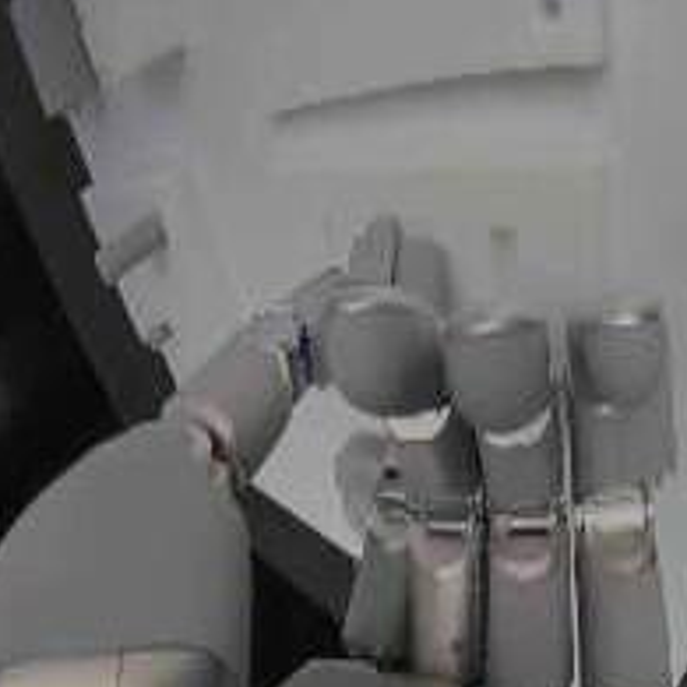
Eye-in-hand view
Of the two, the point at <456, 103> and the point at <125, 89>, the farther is the point at <125, 89>.
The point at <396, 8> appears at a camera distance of 11 centimeters.
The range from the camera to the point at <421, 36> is 11 centimeters.
